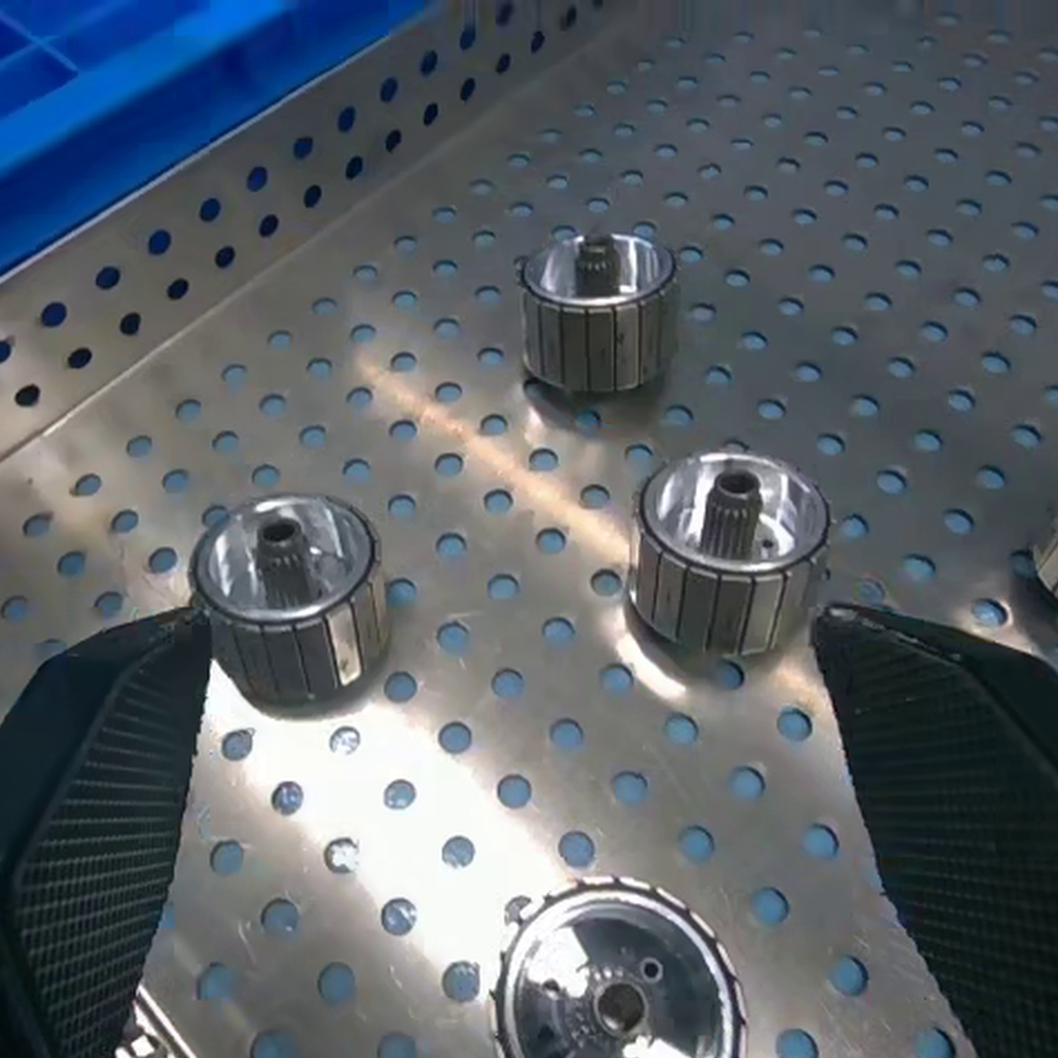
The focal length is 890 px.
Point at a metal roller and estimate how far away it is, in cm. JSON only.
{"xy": [286, 581], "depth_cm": 17.2}
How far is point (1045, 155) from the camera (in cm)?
25.9
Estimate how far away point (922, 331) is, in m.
0.232
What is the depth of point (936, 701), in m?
0.079
